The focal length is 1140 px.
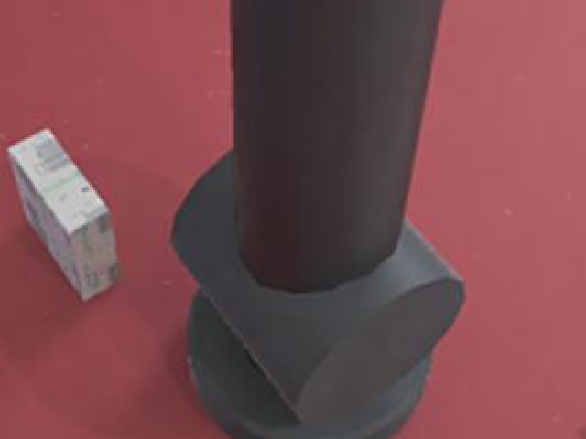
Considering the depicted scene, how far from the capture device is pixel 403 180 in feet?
1.65

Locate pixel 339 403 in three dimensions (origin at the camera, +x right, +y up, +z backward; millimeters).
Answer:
(24, -95, -600)

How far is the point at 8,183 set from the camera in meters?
0.75

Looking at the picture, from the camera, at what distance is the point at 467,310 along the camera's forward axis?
2.329 ft

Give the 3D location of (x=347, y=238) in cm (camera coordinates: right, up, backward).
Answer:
(2.4, -0.8, -51.2)

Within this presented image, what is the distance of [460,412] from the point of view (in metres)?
0.67

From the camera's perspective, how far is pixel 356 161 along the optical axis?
0.47 meters

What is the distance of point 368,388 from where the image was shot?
2.005 ft

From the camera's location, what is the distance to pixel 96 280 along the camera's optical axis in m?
0.70

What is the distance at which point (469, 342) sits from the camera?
0.70 m

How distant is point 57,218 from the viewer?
0.65 metres
